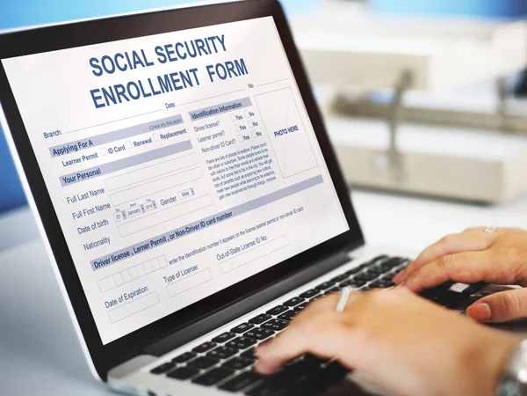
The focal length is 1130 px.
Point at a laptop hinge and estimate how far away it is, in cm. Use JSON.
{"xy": [244, 305], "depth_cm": 78.8}
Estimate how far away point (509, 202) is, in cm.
110.2
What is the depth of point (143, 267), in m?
0.750
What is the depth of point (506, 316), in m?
0.751
